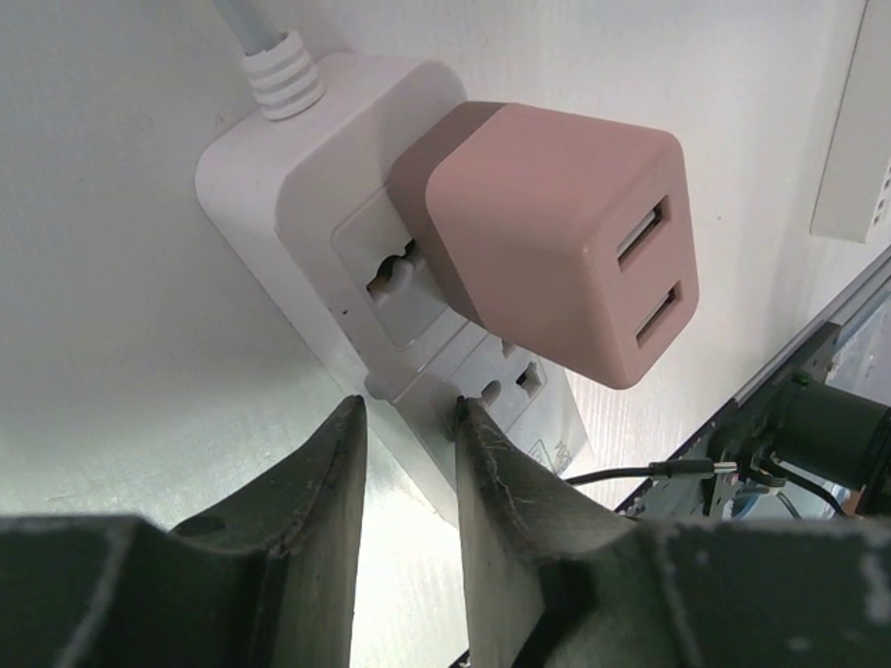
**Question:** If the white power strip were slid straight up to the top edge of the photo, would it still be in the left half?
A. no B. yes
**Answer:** B

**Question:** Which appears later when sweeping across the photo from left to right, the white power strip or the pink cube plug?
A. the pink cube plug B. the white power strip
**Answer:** A

